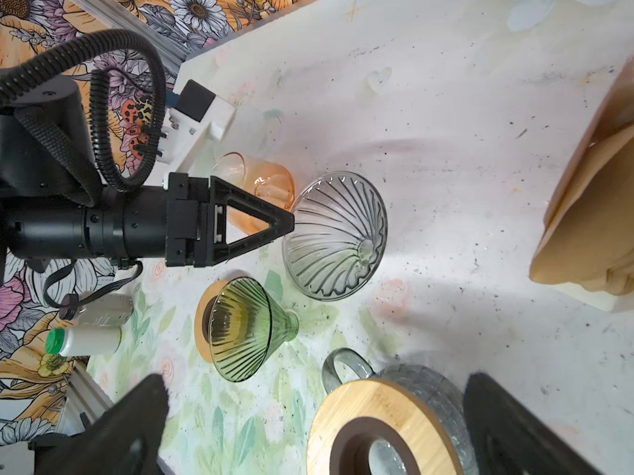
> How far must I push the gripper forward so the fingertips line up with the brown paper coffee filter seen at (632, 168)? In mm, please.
Close to 92 mm.
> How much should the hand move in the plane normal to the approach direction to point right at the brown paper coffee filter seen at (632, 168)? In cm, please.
It's 16.8 cm right and 3.4 cm up in the gripper's frame.
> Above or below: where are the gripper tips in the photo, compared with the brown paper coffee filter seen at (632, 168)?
In the photo, the gripper tips are below the brown paper coffee filter seen at (632, 168).
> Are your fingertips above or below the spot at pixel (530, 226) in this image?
In the image, the fingertips are below the spot at pixel (530, 226).
